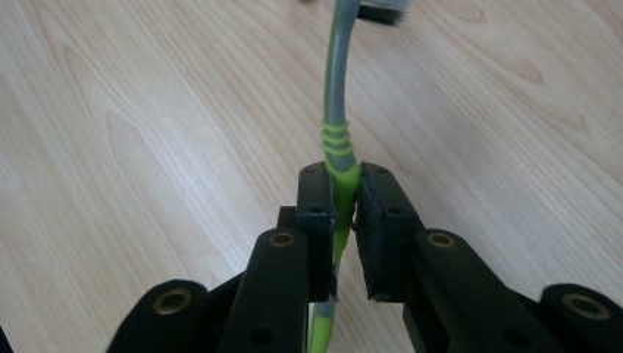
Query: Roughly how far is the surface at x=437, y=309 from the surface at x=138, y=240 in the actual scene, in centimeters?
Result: 18.6cm
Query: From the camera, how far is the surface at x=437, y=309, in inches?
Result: 2.4in
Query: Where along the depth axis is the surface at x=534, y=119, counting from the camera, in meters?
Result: 0.181m
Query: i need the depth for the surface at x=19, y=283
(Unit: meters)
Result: 0.197m
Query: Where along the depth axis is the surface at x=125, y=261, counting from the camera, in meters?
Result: 0.193m
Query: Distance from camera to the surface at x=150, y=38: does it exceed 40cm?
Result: nope
